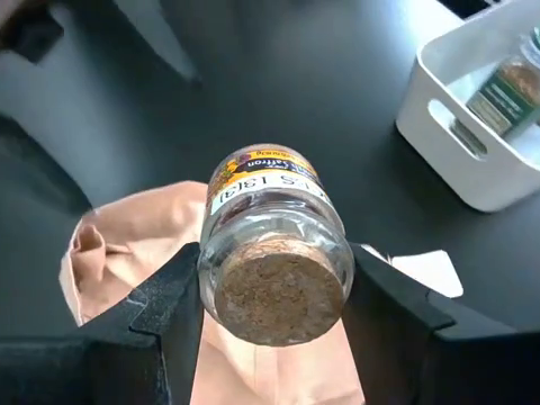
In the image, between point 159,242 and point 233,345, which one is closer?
point 233,345

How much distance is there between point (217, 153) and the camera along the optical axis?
34.2 cm

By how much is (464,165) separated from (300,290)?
26.4 cm

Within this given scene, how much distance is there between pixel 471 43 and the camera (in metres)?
0.33

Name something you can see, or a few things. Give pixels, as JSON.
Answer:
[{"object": "small glass spice jar", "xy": [271, 243]}]

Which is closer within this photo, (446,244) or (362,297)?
(362,297)

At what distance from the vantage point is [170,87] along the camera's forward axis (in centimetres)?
37.7

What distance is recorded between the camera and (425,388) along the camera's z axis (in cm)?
6.5

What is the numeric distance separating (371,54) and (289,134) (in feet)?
0.45

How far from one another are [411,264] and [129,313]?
0.887ft

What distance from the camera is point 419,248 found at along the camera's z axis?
1.005ft

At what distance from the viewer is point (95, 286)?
10.31 inches

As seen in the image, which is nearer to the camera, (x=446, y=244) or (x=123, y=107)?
(x=446, y=244)

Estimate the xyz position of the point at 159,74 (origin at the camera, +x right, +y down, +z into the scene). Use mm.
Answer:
(-120, -138, 385)

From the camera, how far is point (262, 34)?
41.2cm

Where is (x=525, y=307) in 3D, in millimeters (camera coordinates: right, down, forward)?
(191, 79, 288)

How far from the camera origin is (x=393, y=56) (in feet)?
1.30

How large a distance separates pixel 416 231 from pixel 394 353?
0.26 metres
